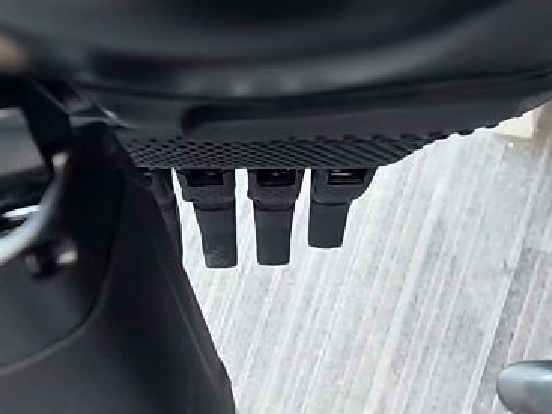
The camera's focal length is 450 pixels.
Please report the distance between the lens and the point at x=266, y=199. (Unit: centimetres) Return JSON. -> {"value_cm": 14}
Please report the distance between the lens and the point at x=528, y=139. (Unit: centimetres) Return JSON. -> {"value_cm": 57}
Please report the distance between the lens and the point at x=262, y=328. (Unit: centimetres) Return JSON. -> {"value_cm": 62}
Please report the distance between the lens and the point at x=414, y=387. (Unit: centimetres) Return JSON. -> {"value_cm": 56}
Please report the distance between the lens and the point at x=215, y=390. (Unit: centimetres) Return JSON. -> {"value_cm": 7}
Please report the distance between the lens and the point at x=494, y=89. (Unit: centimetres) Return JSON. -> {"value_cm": 7}
